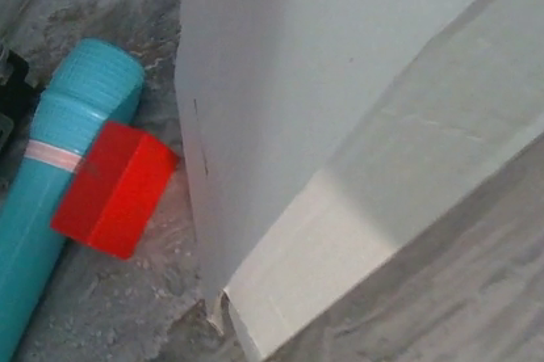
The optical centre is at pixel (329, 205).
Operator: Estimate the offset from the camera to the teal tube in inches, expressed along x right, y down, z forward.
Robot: (-4.6, -2.3, 10.1)
